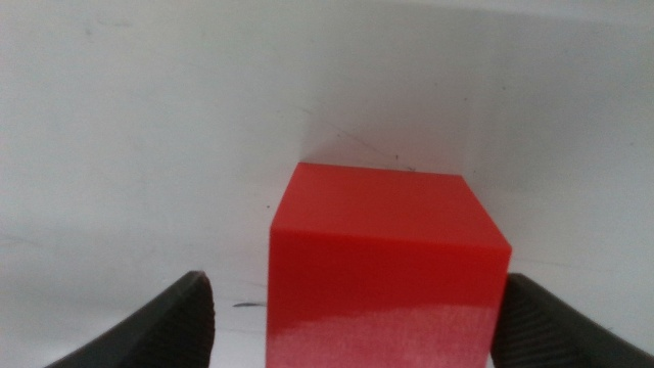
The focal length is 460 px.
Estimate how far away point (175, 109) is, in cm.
14.9
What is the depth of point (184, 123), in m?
0.150
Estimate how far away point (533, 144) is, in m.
0.145
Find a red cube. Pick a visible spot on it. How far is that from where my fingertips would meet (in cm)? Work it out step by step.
Where the fingertips would meet: at (352, 306), depth ≈ 11.9 cm
Red cube: at (386, 255), depth ≈ 10.2 cm
Ahead = object depth − fingertip depth = 10.2 − 11.9 = -1.7 cm
Right of the fingertips ≈ 0.7 cm
Down from the fingertips ≈ -1.6 cm
Distance = √(ahead² + right² + down²) = √((-1.7)² + 0.7² + (-1.6)²) = 2.4 cm
